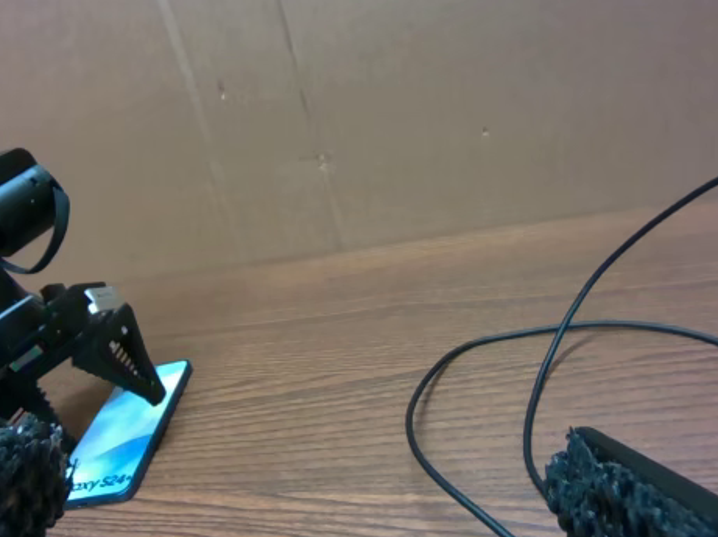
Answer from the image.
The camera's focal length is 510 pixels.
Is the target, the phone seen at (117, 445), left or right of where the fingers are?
left
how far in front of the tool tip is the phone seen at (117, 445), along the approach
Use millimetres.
approximately 234 millimetres
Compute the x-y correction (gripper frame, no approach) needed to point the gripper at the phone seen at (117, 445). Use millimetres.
left by 164 millimetres and down by 228 millimetres
